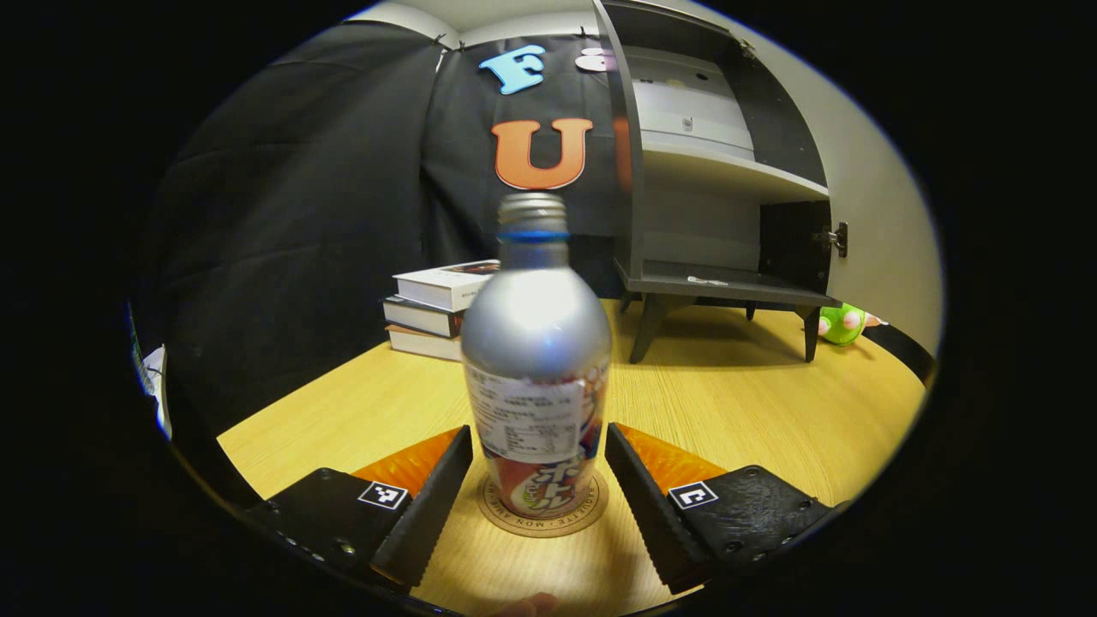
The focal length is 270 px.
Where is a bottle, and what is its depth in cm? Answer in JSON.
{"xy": [537, 360], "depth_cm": 8.7}
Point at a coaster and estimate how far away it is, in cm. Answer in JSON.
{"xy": [542, 515], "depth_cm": 11.7}
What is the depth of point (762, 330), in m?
0.469
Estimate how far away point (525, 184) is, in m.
0.711
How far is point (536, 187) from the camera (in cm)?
70.7
